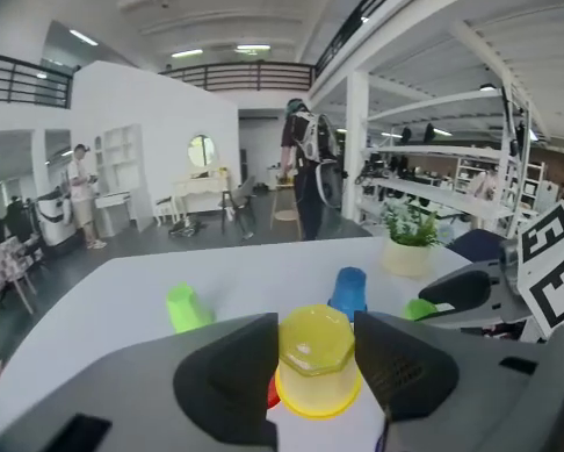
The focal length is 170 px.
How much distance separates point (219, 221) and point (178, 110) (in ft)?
7.82

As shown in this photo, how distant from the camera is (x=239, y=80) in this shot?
4376mm

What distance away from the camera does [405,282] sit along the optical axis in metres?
0.33

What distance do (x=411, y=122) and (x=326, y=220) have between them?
218.1 centimetres

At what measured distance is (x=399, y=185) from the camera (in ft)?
5.81

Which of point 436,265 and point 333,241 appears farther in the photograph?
point 333,241

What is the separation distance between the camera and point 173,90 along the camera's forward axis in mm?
2815

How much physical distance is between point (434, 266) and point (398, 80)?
4.45 meters

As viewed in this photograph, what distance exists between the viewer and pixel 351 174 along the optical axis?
2752 millimetres

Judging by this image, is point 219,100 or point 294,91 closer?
point 219,100

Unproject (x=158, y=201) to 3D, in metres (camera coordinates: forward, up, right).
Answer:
(3.401, 0.494, -2.590)

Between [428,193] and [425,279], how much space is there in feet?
5.04

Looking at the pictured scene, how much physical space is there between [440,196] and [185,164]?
4117mm

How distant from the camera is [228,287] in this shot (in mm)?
384

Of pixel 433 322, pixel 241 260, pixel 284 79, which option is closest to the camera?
pixel 433 322

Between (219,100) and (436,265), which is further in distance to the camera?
(219,100)

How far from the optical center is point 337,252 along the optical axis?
1.608ft

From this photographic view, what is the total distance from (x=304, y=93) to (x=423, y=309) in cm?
618.2

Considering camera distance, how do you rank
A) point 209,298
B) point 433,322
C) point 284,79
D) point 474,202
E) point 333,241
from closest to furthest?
point 433,322, point 209,298, point 333,241, point 474,202, point 284,79

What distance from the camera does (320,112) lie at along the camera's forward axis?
17.270ft

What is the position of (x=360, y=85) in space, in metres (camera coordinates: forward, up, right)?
(2.267, 2.363, 1.205)

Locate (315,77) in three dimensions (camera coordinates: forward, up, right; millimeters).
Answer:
(4556, 4749, 867)

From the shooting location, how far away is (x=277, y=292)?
1.184 ft
